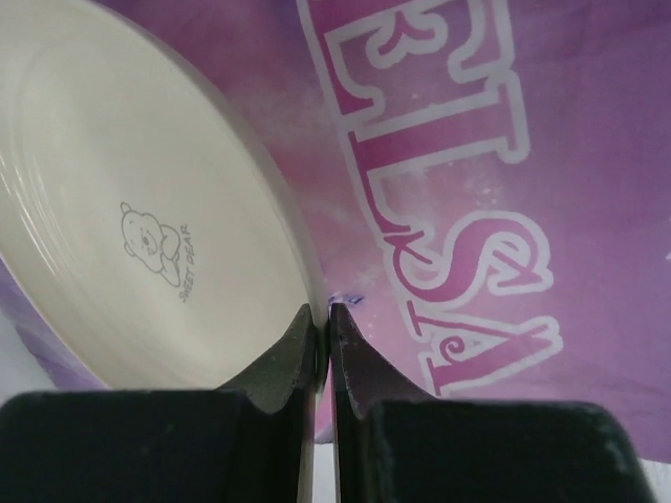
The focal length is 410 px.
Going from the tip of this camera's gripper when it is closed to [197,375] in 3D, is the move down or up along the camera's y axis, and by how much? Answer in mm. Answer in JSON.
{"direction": "down", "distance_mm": 41}

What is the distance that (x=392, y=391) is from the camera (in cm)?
7.6

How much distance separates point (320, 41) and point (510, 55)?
0.257 feet

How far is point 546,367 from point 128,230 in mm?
220

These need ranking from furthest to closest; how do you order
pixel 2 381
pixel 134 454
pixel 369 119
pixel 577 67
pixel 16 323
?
1. pixel 2 381
2. pixel 16 323
3. pixel 369 119
4. pixel 577 67
5. pixel 134 454

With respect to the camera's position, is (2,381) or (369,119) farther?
(2,381)

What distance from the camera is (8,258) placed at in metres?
0.206

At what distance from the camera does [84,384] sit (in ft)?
1.277

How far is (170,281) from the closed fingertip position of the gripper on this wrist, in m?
0.081

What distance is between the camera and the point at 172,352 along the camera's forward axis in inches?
8.28

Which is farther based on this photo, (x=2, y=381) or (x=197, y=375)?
(x=2, y=381)

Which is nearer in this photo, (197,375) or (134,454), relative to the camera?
(134,454)

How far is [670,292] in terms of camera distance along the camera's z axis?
17.9cm

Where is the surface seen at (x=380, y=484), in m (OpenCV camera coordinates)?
(0.003, 0.018, 0.032)

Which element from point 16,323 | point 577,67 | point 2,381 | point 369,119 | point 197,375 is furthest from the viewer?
point 2,381

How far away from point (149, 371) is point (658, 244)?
0.250 meters

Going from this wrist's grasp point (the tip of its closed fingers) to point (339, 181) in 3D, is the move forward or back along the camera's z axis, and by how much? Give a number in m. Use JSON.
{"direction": "forward", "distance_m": 0.054}

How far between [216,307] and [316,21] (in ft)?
0.428

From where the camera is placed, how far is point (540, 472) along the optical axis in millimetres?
30

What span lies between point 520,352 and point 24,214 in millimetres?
264

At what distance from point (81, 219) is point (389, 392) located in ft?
0.597

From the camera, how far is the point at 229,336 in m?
0.184

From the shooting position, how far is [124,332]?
8.61 inches

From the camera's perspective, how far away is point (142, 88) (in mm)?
134

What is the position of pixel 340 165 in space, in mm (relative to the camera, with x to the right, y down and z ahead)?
(2, -43, 199)

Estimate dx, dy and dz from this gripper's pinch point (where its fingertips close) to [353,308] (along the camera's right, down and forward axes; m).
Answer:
(0.014, 0.011, 0.090)

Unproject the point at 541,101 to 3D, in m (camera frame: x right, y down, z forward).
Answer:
(0.082, -0.061, 0.161)
